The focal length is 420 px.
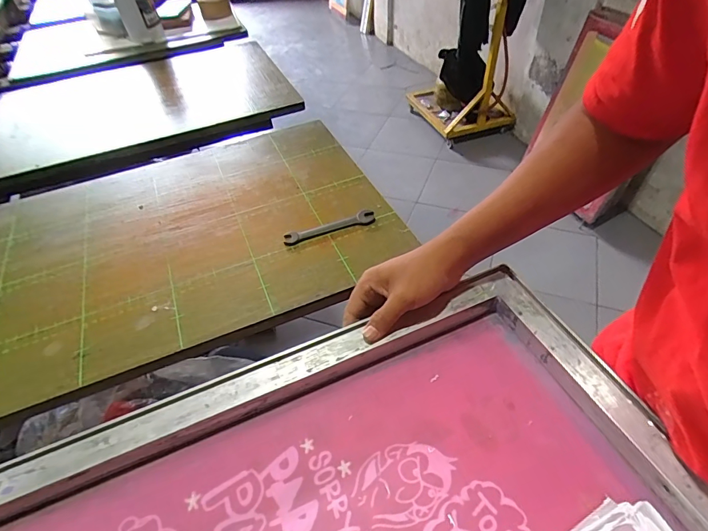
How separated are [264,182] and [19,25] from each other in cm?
124.6

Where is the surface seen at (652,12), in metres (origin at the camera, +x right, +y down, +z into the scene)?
(0.198, -0.167, 0.278)

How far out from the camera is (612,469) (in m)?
0.34

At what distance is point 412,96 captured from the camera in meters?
2.59

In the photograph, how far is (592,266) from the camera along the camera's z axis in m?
1.53

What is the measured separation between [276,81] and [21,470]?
2.692 ft

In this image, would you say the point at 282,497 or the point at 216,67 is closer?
the point at 282,497

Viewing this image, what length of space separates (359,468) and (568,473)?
0.554 feet

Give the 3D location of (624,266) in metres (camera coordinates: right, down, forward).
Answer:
(0.996, 0.003, 1.541)

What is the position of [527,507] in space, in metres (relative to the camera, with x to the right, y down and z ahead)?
(0.134, 0.187, 0.324)

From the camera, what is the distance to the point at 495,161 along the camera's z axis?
7.230 ft

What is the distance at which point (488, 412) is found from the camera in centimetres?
37.6

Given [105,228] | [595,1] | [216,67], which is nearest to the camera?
[105,228]

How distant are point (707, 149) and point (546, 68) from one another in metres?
2.05

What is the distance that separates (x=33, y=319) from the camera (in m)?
0.48

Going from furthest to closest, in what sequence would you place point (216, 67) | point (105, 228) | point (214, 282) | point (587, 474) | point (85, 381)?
point (216, 67), point (105, 228), point (214, 282), point (85, 381), point (587, 474)

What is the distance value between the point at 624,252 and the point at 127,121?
1.69 m

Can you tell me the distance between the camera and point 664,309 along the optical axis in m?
0.33

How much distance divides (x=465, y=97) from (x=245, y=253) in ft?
7.18

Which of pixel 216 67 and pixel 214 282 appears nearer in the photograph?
pixel 214 282

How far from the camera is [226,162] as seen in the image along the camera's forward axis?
697mm

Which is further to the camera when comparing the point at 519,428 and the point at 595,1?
the point at 595,1

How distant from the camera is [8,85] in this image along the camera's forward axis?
3.319ft
